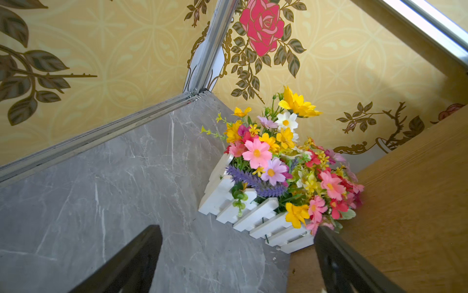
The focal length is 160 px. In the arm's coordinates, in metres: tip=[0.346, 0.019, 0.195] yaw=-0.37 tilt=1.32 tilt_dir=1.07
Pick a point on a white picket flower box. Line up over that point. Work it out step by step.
White picket flower box: pixel (267, 225)
Going straight down, the gripper lands at: (168, 286)
Error right in the image ≈ 0.131 m
Error up in the image ≈ 0.077 m
Image right, in the arm's axes = (cos(yaw), sin(yaw)) = (cos(-0.37), sin(-0.37)) = (0.932, -0.362)
Image up, in the arm's axes = (-sin(yaw), cos(yaw)) = (0.362, 0.932)
Move = error right × image right + error up × image up = 0.131 × (0.932, -0.362) + 0.077 × (0.362, 0.932) = (0.150, 0.024) m
New position = tip + move = (0.346, 0.019) + (0.150, 0.024) = (0.496, 0.043) m
Length of the move = √(0.150² + 0.024²) = 0.152 m
Lined up to begin with (within 0.02 m)? 0.152 ≥ 0.02, so no
